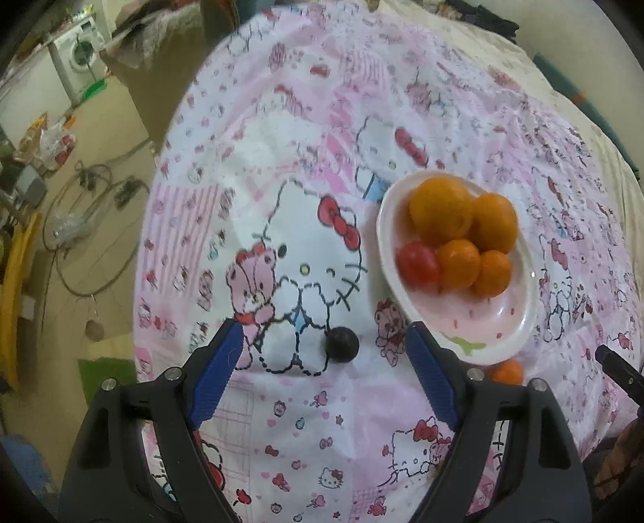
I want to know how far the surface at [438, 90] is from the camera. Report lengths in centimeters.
Looks like 29.5 centimeters.
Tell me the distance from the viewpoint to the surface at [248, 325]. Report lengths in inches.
5.9 inches.
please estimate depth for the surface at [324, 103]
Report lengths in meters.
0.249 meters, roughly.
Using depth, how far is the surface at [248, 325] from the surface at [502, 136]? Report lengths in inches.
Just about 17.8 inches.
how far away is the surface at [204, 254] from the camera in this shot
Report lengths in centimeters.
Approximately 17.8 centimeters.
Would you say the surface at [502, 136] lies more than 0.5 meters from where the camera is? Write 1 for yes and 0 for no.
0
